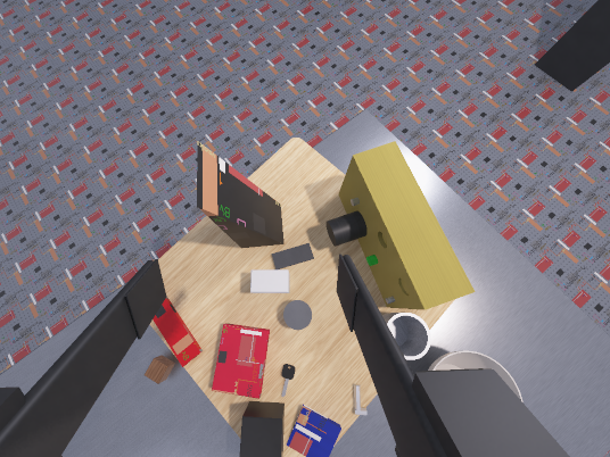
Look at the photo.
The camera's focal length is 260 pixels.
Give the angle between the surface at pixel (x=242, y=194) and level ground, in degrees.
70
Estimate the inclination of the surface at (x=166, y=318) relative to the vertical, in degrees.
90
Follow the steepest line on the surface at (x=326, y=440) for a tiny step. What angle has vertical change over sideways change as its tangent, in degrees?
13
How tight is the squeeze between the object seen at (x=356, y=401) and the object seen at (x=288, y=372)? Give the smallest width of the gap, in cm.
9
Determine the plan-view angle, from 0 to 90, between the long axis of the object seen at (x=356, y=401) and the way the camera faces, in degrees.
4
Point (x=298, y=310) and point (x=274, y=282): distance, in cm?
6
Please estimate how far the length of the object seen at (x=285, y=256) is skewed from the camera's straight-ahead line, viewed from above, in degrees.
68
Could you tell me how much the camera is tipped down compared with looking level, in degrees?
74
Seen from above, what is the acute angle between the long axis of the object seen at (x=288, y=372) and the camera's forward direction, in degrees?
9
